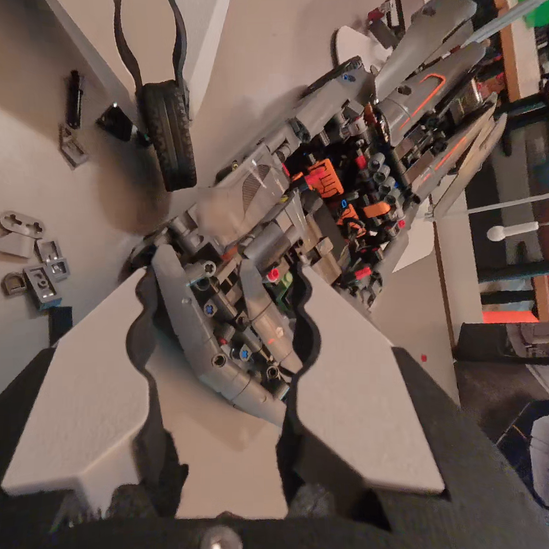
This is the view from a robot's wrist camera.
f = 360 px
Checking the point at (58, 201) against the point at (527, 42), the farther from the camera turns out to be the point at (527, 42).
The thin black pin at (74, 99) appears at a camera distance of 14.4 cm.
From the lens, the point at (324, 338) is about 9.6 cm away.
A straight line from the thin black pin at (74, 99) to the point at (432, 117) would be 20.9 cm long.
